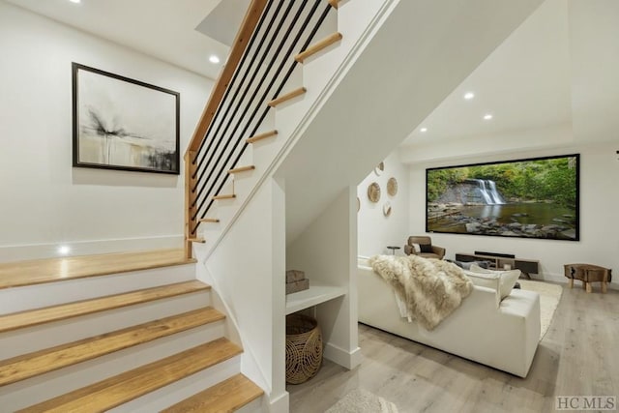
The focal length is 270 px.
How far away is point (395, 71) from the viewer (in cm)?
138

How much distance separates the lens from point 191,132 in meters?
3.49

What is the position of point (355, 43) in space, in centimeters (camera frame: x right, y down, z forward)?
(20, -71, 118)

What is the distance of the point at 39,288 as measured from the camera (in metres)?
1.67

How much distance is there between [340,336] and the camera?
2328 millimetres

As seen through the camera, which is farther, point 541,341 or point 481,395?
point 541,341

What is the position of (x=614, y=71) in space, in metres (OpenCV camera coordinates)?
(2.70, -1.20, 2.38)

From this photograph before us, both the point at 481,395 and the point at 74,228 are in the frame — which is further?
the point at 74,228

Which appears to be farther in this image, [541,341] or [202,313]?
[541,341]

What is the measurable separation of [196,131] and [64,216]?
169 cm

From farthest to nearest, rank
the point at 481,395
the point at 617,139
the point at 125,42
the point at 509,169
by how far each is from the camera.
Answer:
the point at 509,169, the point at 617,139, the point at 125,42, the point at 481,395

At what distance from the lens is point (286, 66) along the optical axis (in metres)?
2.98

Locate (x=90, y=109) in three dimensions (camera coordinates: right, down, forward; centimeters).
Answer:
(-224, -99, 276)

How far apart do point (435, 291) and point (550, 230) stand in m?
4.60

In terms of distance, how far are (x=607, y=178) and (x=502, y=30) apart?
536 cm

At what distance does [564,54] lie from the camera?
8.96 feet

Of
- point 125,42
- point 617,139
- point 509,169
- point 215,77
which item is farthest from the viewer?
point 509,169

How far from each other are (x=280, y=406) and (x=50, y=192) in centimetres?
281

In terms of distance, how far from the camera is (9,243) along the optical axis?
2.38m

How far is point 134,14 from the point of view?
7.87ft

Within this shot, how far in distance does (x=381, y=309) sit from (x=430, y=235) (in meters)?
4.53

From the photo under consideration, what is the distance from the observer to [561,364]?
2293mm

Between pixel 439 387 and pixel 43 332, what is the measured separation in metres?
2.59
